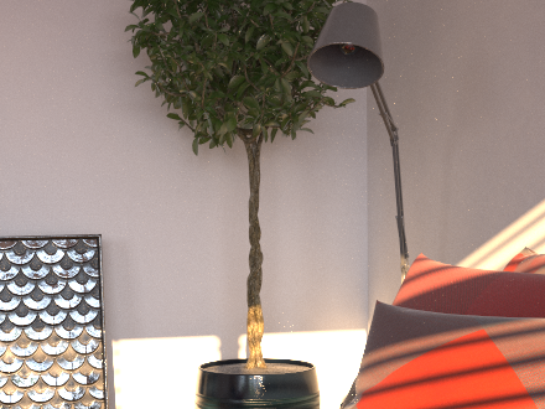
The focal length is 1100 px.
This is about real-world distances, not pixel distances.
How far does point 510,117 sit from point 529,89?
12 centimetres

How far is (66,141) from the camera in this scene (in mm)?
3993

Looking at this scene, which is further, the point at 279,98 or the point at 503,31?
the point at 279,98

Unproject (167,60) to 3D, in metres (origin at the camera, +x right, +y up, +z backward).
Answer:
(-0.34, 0.46, -3.58)

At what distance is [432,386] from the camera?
2.00m

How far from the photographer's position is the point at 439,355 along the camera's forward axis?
2.07 m

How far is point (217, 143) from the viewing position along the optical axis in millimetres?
3885

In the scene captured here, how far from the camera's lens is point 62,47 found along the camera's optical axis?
399cm

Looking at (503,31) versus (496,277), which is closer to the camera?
(496,277)

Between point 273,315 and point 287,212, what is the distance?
40 cm

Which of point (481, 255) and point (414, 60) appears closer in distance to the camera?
point (481, 255)

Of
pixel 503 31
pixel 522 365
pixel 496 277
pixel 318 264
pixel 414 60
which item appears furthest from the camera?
pixel 318 264

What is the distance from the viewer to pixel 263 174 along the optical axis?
13.8 feet

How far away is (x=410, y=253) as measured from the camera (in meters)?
3.95

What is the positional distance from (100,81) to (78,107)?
5.0 inches

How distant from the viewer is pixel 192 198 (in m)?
4.13

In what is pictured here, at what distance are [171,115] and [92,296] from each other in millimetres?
706

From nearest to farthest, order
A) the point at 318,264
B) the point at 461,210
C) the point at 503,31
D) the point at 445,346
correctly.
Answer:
the point at 445,346, the point at 503,31, the point at 461,210, the point at 318,264

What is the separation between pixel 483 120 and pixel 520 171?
10.8 inches

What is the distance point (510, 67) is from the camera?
330 cm

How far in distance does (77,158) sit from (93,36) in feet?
1.46

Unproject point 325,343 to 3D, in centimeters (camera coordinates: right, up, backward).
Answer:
(20, -54, -428)

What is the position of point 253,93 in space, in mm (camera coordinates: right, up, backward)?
(-69, 372, -3772)
